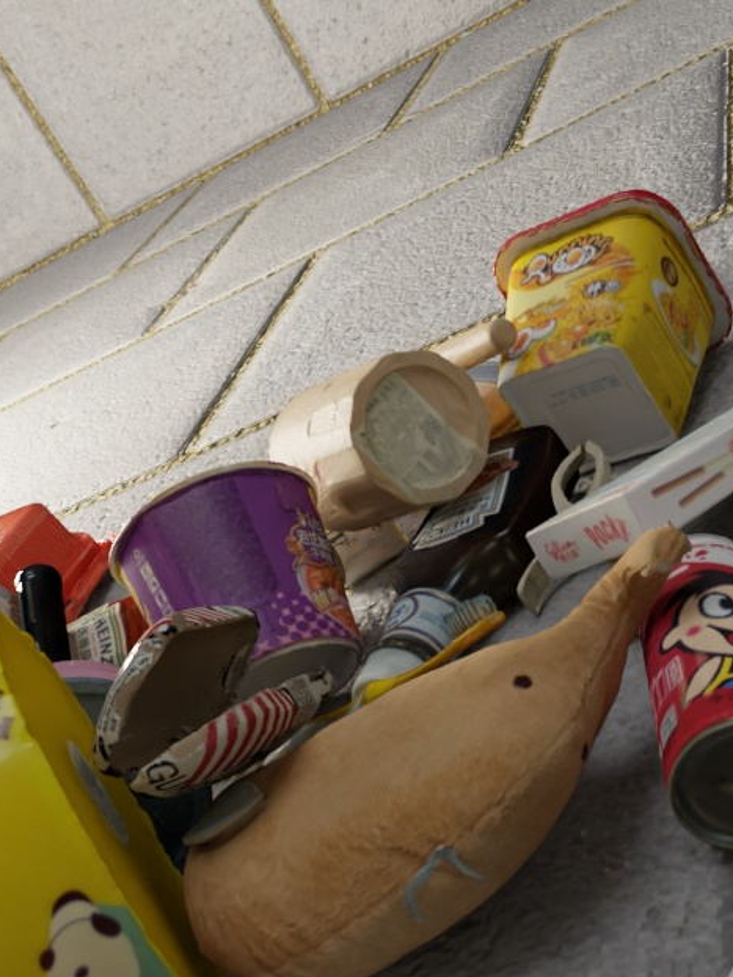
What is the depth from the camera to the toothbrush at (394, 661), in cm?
62.5
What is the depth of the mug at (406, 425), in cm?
75.9
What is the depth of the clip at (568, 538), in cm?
70.3
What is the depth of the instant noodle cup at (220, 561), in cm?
70.7
